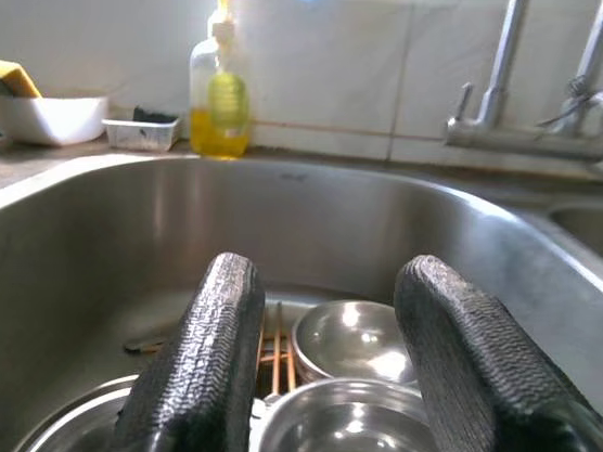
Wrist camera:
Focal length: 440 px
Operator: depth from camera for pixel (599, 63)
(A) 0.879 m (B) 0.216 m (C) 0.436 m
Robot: C
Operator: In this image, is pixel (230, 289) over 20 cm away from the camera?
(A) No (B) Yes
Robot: A
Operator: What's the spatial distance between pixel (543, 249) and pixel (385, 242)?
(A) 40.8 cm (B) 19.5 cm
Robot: B
